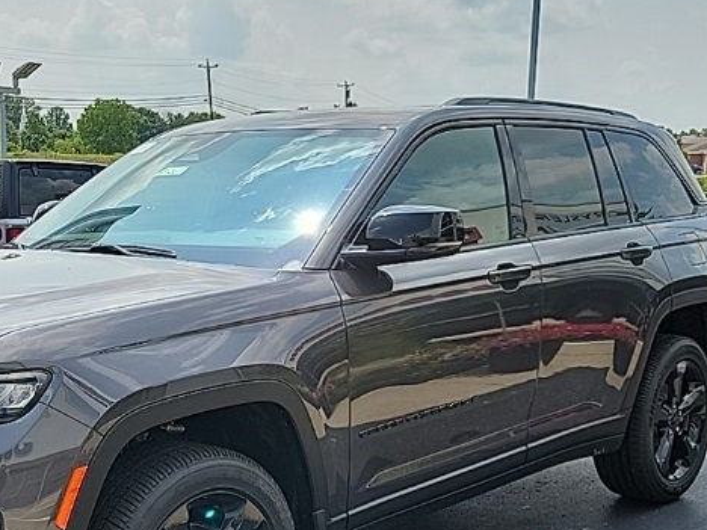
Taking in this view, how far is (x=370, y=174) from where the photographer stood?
4.00 metres

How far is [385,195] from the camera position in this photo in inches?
158

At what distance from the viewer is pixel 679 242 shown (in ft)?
18.1

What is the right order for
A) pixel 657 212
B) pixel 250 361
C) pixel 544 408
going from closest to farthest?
pixel 250 361, pixel 544 408, pixel 657 212

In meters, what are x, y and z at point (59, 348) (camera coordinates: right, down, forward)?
(-0.75, 0.21, 2.88)

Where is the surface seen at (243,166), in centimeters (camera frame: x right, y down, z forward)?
(-41, -36, 431)

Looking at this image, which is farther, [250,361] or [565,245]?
[565,245]

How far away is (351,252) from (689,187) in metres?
2.81

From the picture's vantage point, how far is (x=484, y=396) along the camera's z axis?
4.22m

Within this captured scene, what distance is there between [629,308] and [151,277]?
2391mm

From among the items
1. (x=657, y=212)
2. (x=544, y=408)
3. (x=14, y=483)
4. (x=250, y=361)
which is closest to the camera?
(x=14, y=483)

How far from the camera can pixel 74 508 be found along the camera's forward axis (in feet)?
9.32

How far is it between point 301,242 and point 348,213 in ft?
0.70

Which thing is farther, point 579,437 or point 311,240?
point 579,437

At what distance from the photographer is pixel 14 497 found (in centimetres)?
273

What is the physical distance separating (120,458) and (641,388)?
9.44 feet

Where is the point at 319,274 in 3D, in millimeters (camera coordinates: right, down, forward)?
(-109, 30, 3637)

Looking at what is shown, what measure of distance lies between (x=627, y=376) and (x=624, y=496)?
0.74 meters

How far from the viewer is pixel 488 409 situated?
4261mm

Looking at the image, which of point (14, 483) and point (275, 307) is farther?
point (275, 307)

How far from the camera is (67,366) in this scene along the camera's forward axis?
9.39ft

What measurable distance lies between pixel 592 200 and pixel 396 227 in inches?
68.5

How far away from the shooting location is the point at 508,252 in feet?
14.5
